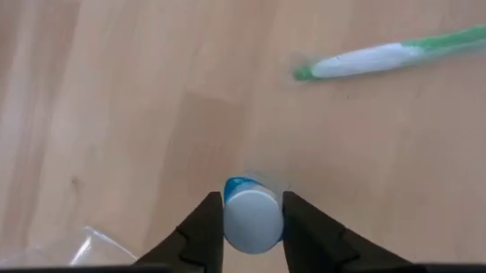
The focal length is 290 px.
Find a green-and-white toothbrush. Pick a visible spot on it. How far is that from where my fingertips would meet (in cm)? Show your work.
Where the fingertips would meet: pixel (255, 205), depth ≈ 10.9 cm
Green-and-white toothbrush: pixel (388, 56), depth ≈ 16.3 cm
Ahead = object depth − fingertip depth = 16.3 − 10.9 = 5.4 cm
Right of the fingertips ≈ 8.2 cm
Down from the fingertips ≈ -7.6 cm
Straight-line distance = √(ahead² + right² + down²) = √(5.4² + 8.2² + (-7.6)²) = 12.4 cm
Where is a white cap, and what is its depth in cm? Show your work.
Position in the image: (253, 217)
Opposite edges: (253, 188), (253, 253)
Size in the image = 253 − 188 = 65 px
Real size ≈ 2.2 cm
Depth = focal length × real size / size in the image = 290 × 2.2 / 65 = 9.8 cm
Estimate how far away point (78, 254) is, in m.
0.212
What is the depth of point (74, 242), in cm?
21.2
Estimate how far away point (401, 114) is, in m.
0.170
